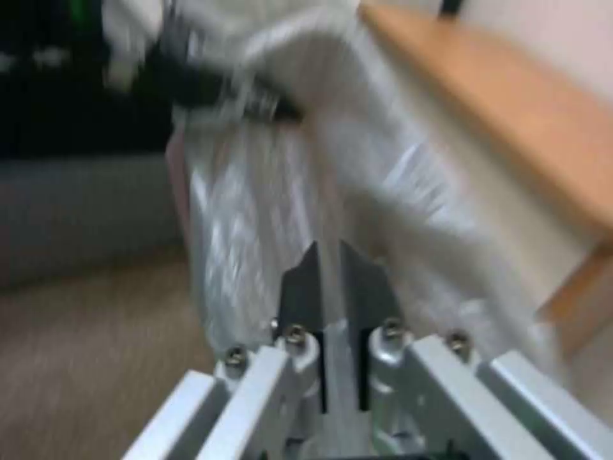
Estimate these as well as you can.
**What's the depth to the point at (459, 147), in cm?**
34.1 centimeters

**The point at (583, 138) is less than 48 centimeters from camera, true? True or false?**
true

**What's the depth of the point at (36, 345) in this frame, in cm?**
50.6 centimeters

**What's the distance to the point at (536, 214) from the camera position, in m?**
0.281 meters

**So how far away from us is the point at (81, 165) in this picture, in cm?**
49.4 centimeters

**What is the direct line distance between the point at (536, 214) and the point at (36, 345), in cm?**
70.9 centimeters

